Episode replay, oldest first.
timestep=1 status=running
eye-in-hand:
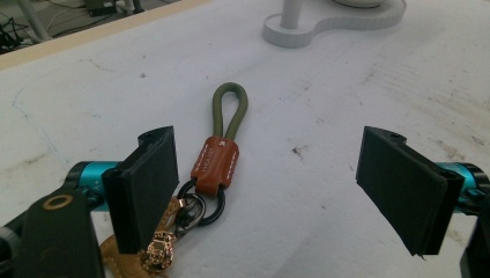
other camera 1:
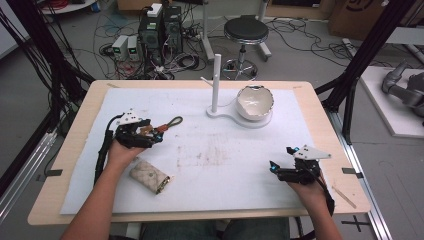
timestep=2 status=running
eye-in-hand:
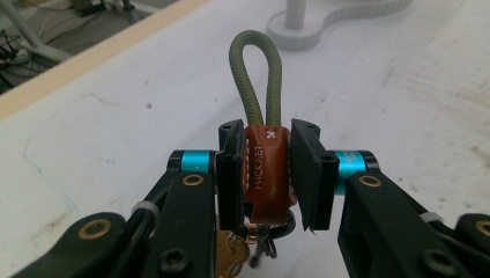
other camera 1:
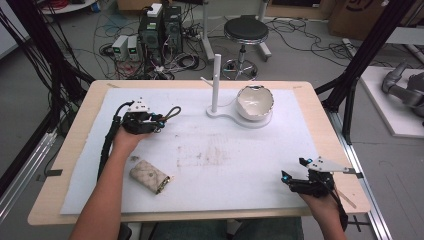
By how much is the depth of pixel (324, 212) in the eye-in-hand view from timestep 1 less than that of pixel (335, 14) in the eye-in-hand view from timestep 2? 13.2 cm
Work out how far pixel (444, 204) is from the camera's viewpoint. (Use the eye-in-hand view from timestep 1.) 6.6 cm
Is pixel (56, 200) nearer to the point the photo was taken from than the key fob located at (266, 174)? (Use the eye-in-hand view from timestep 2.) no
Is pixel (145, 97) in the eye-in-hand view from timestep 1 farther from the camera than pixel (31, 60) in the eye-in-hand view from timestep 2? no
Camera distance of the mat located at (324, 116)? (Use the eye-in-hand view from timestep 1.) 20.5 cm
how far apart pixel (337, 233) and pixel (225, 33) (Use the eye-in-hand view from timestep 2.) 23.5 cm
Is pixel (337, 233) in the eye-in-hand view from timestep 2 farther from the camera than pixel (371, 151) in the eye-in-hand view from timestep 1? yes
